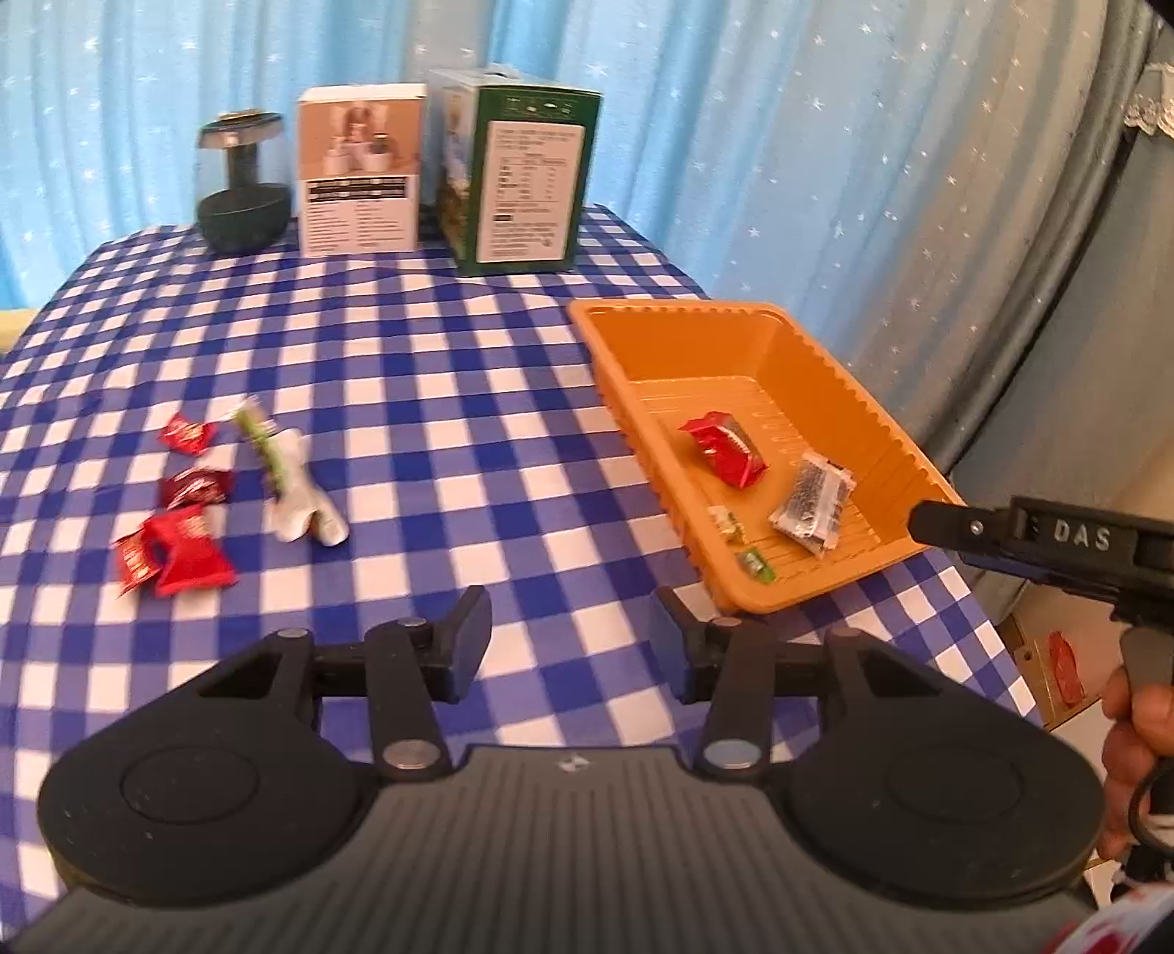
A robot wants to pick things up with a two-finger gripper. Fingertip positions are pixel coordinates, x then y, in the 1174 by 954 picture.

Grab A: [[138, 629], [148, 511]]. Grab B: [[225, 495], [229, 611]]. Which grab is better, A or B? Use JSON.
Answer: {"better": "A", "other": "slips"}

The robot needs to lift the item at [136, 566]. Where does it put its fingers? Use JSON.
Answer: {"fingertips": [[106, 558], [223, 525]]}

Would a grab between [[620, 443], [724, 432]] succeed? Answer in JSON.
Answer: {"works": false, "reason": "blocked"}

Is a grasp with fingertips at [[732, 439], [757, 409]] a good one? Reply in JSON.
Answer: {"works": false, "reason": "misses"}

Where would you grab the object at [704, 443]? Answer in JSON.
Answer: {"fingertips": [[666, 438], [760, 494]]}

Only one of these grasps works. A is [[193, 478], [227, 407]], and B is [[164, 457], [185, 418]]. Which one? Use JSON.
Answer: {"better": "B", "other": "slips"}

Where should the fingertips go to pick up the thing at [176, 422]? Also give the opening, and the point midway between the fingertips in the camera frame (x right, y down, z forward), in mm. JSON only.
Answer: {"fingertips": [[152, 463], [222, 409]], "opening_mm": 69, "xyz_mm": [-273, -21, 320]}

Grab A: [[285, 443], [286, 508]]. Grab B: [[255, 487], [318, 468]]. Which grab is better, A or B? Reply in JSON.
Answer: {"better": "B", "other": "too_narrow"}

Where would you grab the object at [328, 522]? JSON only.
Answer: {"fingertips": [[254, 494], [322, 465]]}

